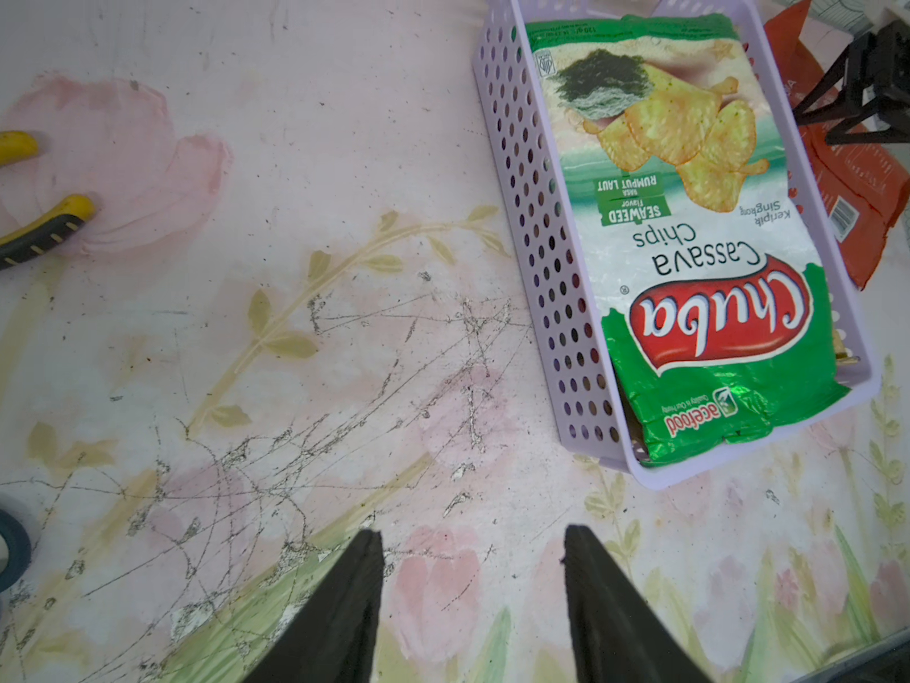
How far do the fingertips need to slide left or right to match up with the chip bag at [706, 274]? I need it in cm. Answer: right by 15.1 centimeters
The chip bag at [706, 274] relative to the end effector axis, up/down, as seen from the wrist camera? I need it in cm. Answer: up by 0.7 centimeters
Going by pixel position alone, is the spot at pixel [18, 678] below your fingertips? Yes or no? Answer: yes
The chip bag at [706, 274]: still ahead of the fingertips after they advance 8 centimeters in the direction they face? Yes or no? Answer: yes
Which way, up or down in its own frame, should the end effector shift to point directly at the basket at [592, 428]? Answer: down
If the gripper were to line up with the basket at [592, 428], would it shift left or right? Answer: right
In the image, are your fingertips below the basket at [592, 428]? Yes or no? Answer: yes
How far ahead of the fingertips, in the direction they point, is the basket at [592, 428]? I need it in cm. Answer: about 12.9 centimeters
